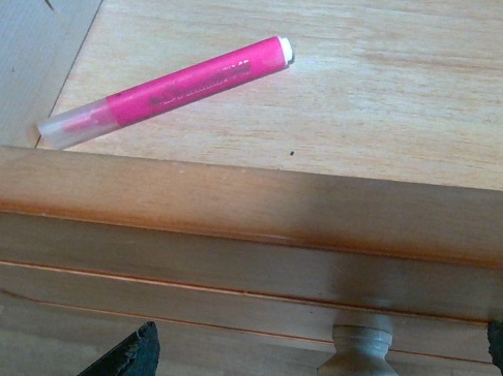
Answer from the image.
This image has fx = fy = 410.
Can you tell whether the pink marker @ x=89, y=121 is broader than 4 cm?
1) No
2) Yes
1
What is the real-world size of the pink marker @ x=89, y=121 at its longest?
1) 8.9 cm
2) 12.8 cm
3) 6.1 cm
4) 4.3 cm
2
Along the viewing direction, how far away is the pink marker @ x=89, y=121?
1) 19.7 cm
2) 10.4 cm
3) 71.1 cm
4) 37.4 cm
1
